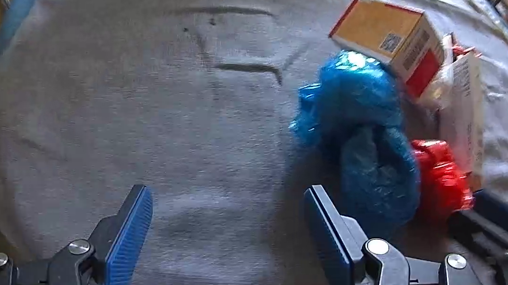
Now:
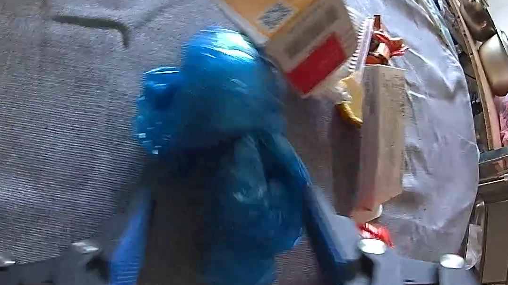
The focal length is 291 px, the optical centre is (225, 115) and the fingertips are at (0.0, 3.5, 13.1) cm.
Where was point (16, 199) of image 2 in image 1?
[209, 205]
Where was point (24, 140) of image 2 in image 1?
[211, 159]
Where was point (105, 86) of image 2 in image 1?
[273, 113]
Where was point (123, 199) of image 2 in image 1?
[301, 196]
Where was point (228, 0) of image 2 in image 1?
[351, 38]
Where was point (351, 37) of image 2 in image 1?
[440, 50]
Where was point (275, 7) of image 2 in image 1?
[389, 37]
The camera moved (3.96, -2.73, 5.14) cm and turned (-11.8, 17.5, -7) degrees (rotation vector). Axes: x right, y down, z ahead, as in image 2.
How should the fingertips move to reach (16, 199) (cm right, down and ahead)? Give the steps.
Match in image 1: (209, 205)
Lens distortion: too large to triangulate
Estimated depth ≈ 11.4 cm
Right of the camera ≈ -10.5 cm
Down from the camera ≈ 4.2 cm
Offset = (right, down, depth) - fingertips = (-10.5, 4.2, 11.4) - (0.0, 3.5, 13.1) = (-10.5, 0.7, -1.7) cm
Would the fingertips close on that exact spot? no
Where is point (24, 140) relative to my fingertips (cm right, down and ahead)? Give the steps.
Match in image 1: (211, 159)
Lens distortion: too large to triangulate
Estimated depth ≈ 12.4 cm
Right of the camera ≈ -10.5 cm
Down from the camera ≈ 1.3 cm
Offset = (right, down, depth) - fingertips = (-10.5, 1.3, 12.4) - (0.0, 3.5, 13.1) = (-10.5, -2.2, -0.7) cm
Would the fingertips close on that exact spot? no
